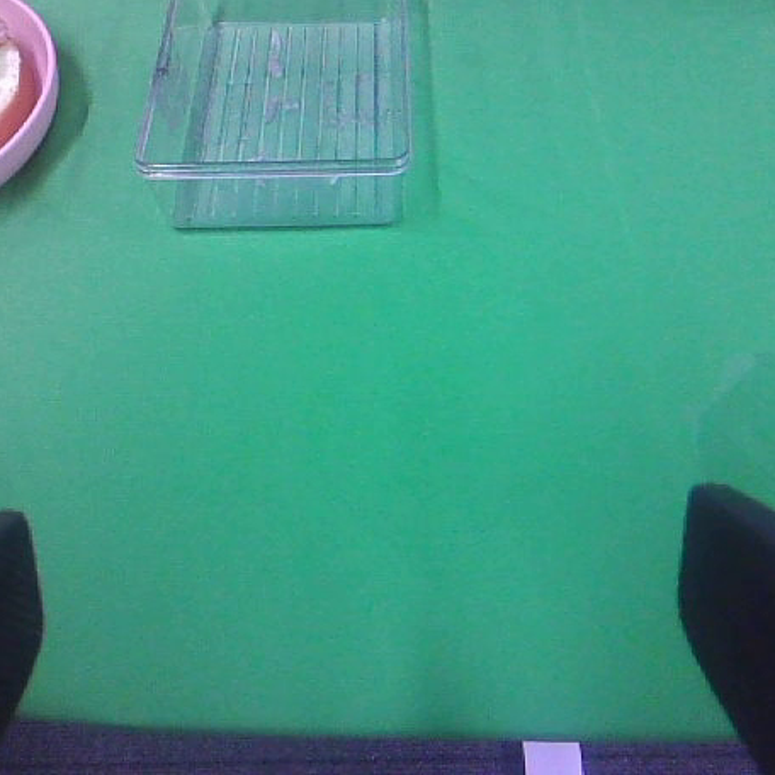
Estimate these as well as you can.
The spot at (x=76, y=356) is 0.0 cm above the table.
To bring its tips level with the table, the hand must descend 20.9 cm.
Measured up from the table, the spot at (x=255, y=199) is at 2.2 cm.
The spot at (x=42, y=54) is 2.5 cm above the table.
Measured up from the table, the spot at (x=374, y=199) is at 1.9 cm.
